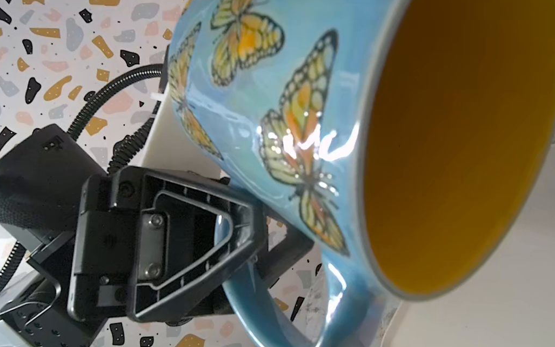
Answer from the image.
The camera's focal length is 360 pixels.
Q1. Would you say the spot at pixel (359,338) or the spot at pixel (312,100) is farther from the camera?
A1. the spot at pixel (359,338)

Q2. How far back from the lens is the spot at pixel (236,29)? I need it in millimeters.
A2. 101 millimetres

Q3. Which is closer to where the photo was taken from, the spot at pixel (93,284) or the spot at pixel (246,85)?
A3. the spot at pixel (246,85)

